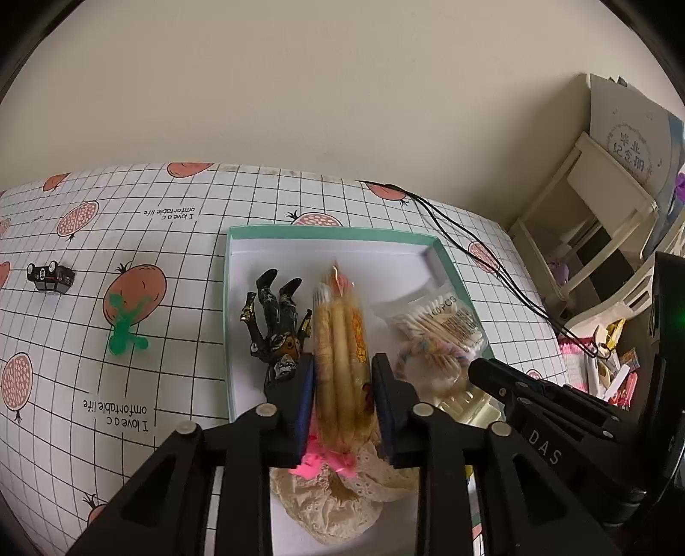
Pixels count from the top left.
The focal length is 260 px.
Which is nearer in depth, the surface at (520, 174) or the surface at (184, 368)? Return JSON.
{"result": "surface at (184, 368)"}

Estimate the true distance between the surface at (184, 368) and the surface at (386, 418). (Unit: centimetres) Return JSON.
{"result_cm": 16.3}

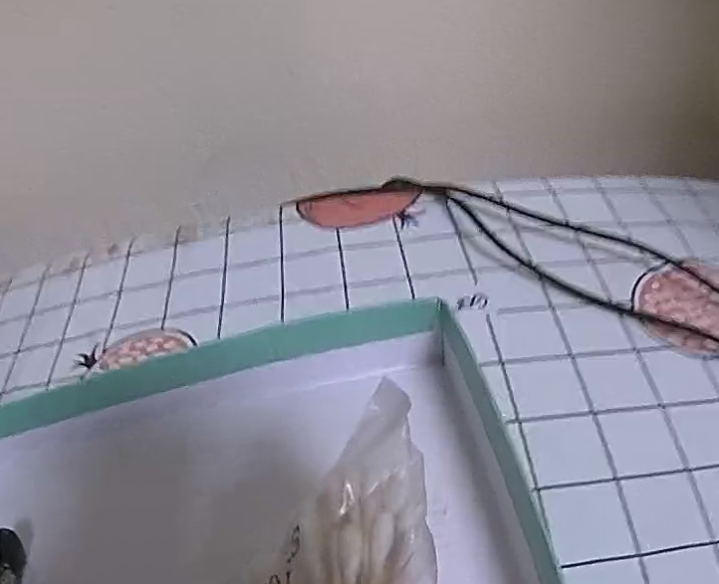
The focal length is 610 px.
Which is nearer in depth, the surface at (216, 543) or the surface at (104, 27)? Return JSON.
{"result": "surface at (216, 543)"}

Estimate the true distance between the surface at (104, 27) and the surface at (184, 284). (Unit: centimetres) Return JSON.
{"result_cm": 17.2}

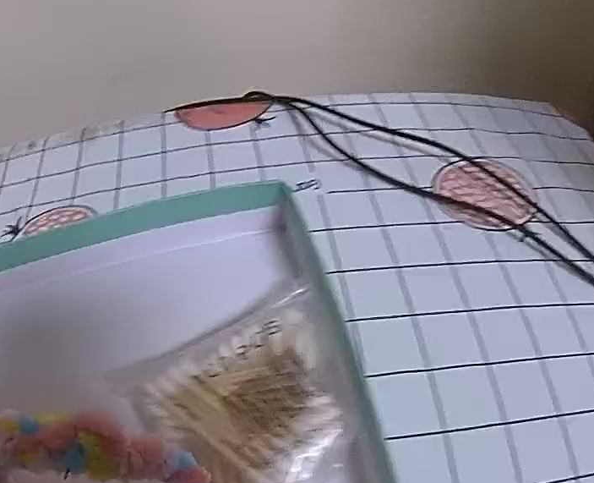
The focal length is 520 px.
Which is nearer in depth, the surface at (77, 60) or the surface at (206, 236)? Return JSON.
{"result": "surface at (206, 236)"}

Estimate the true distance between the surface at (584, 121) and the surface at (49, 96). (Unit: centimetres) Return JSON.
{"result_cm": 48.0}

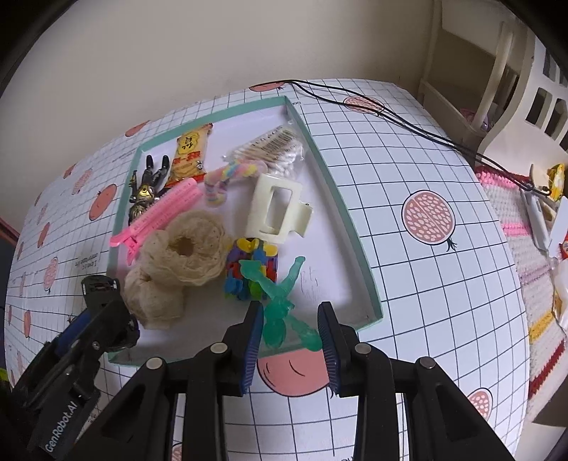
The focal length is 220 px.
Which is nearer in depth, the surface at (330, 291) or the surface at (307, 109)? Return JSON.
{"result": "surface at (330, 291)"}

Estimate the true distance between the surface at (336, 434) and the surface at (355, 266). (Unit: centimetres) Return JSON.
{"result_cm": 13.6}

